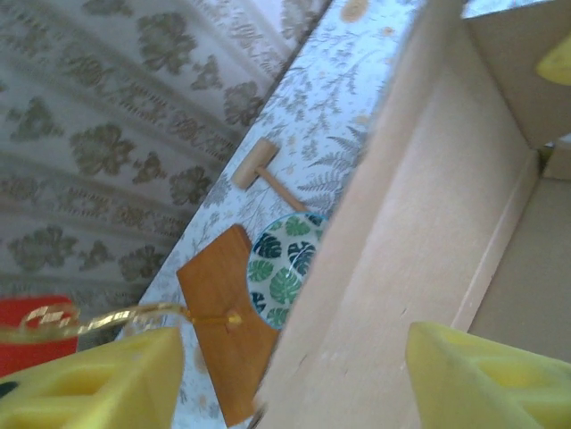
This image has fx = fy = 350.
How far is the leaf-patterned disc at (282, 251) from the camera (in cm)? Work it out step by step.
Physical size ~ 11.4 cm
Opposite edges: (257, 312), (300, 212)
Size in the image = sqrt((300 - 257)**2 + (312 - 212)**2) = 109 px
Distance from the camera = focal length * physical size / size in the image = 350 * 11.4 / 109 = 36.6 cm
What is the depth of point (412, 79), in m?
0.138
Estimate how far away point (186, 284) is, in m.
0.474
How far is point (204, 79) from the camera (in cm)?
43.6
